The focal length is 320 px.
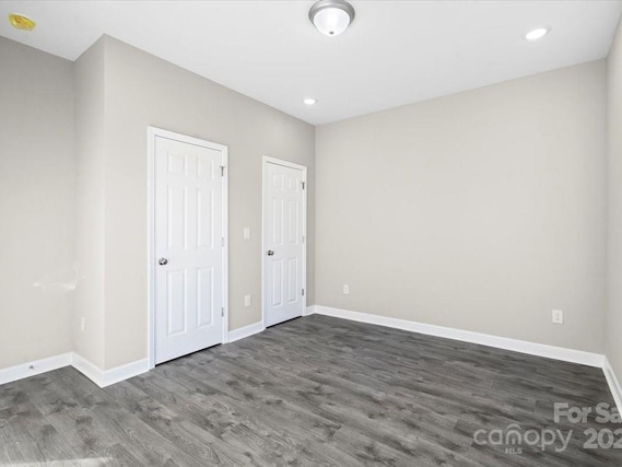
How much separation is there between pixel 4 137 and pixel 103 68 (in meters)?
0.99

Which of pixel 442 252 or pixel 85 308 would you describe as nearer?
pixel 85 308

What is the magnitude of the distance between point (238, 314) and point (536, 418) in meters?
2.83

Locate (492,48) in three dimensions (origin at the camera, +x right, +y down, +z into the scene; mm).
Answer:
(1554, -1580, 2739)

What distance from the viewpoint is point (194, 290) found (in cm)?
326

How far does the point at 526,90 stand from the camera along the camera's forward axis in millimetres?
3200

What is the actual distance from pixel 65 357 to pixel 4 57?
8.52ft

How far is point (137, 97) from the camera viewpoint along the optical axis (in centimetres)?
283

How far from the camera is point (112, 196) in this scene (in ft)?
8.80

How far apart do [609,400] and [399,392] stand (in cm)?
147

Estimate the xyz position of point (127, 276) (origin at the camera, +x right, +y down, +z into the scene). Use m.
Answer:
(-1.55, 0.36, 2.77)

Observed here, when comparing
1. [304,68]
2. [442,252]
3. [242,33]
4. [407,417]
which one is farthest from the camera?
[442,252]

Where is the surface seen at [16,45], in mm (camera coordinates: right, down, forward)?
(-2450, -1567, 2745)

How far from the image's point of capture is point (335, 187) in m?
4.69

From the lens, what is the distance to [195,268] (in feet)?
10.7

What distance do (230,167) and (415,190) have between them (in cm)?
222

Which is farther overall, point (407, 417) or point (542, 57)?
point (542, 57)

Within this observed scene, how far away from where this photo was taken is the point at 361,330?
13.1ft

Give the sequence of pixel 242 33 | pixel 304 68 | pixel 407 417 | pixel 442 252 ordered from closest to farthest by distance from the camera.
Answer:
pixel 407 417 → pixel 242 33 → pixel 304 68 → pixel 442 252

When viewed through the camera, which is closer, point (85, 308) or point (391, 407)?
point (391, 407)

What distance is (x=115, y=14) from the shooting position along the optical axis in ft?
7.85

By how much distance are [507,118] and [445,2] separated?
1.62 metres

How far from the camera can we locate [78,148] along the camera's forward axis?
118 inches
